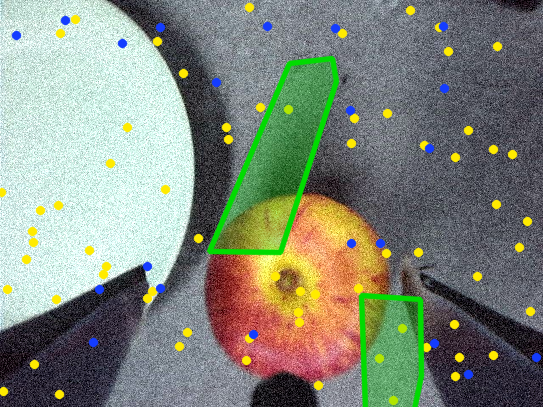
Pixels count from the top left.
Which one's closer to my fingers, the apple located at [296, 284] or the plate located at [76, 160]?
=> the apple
